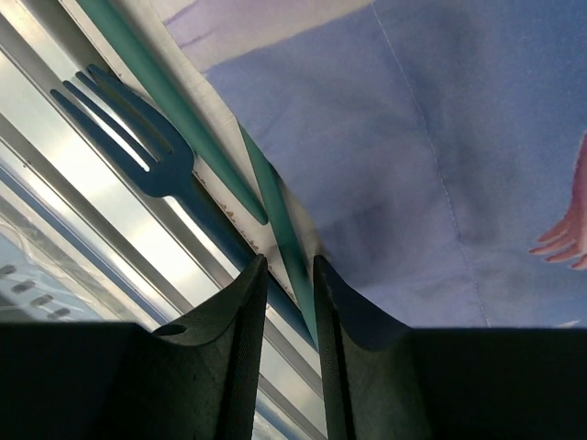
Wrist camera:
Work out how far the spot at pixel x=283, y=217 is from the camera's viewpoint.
I'd estimate 13.6cm.
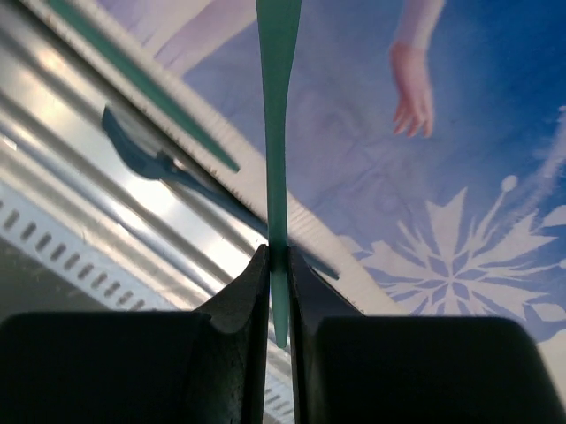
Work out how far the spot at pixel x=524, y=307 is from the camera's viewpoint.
I'd estimate 25.2cm.
